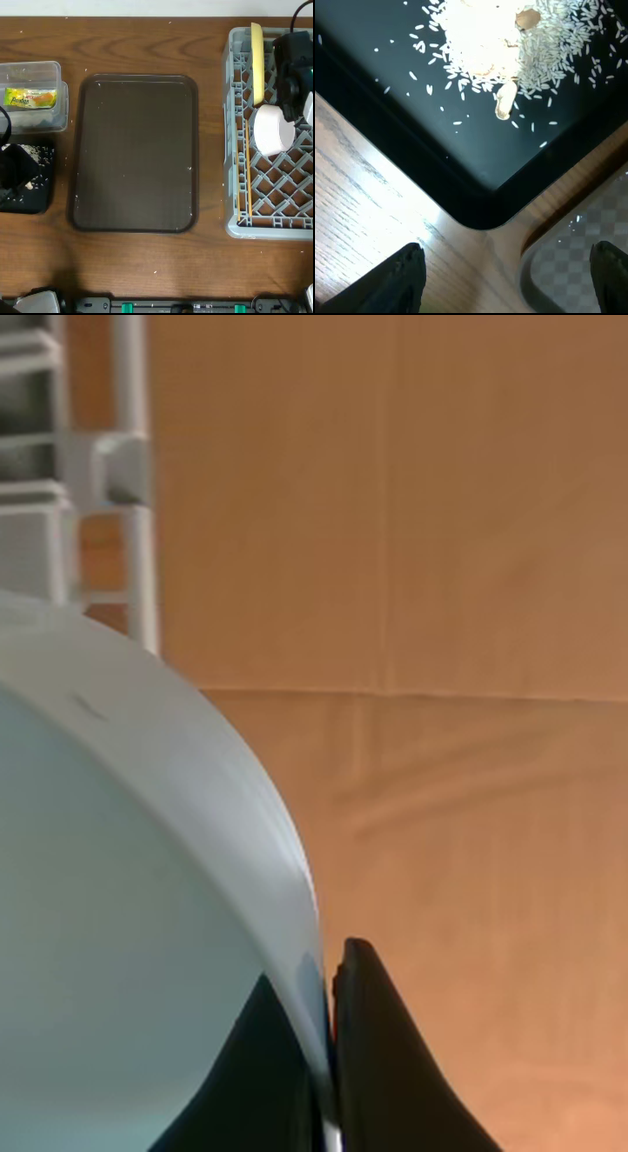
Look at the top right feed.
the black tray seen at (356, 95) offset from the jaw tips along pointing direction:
0.125 meters.
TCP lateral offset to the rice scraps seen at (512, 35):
Right by 0.005 meters.
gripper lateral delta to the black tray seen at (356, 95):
Left by 0.104 meters.
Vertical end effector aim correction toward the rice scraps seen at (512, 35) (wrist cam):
Up.
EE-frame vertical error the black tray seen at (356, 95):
Up by 0.024 meters.
